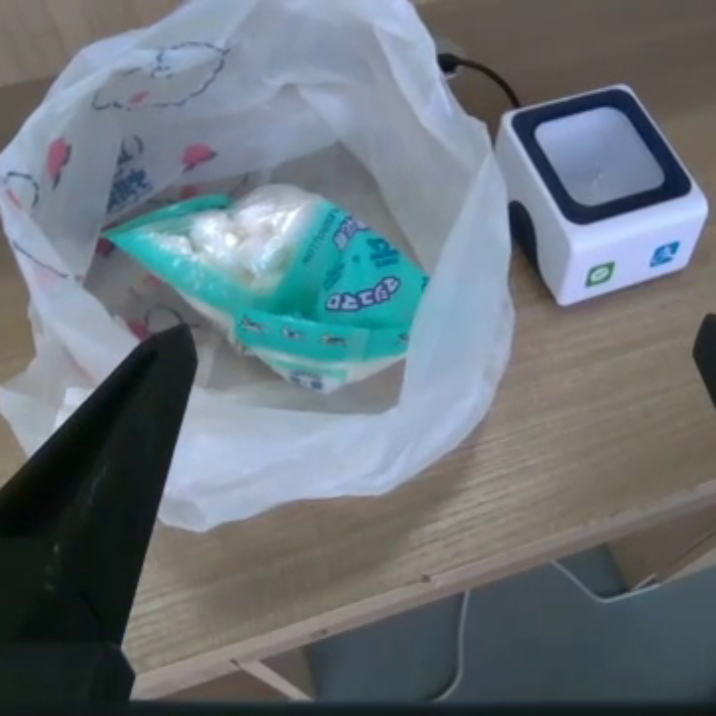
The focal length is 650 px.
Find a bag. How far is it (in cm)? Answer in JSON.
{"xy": [259, 92], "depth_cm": 42.4}
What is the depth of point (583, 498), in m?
0.336
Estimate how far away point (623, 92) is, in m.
0.401
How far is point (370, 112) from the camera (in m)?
0.407
